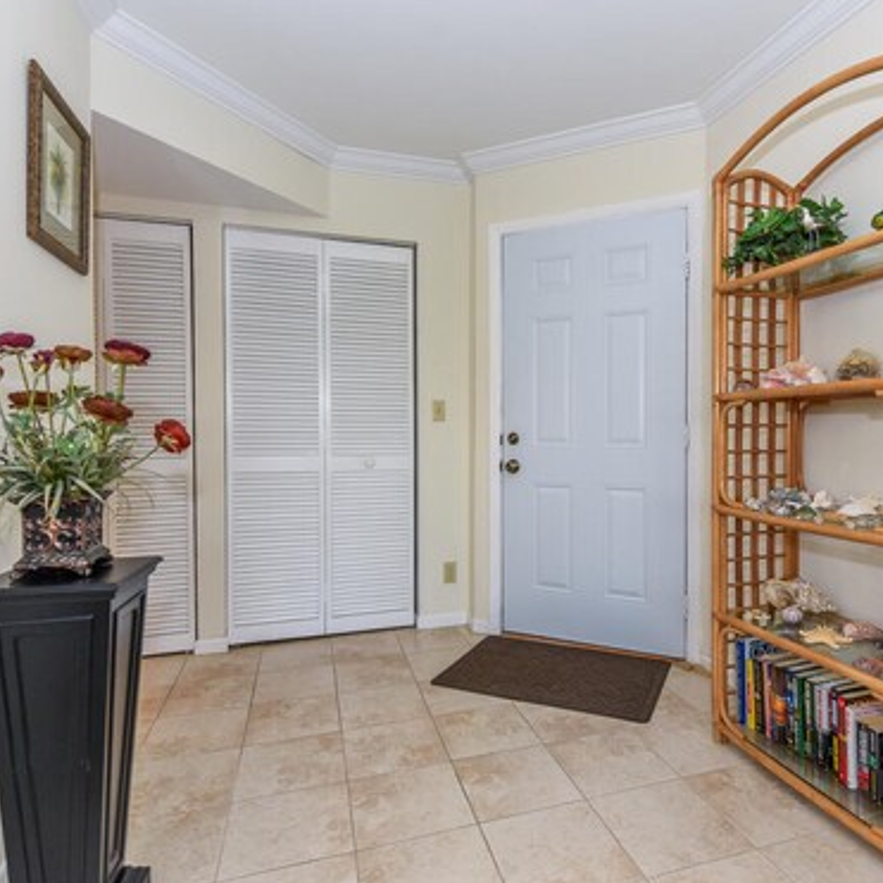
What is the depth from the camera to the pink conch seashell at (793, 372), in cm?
186.8
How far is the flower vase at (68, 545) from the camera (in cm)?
121.8
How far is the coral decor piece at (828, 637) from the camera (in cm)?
178.7
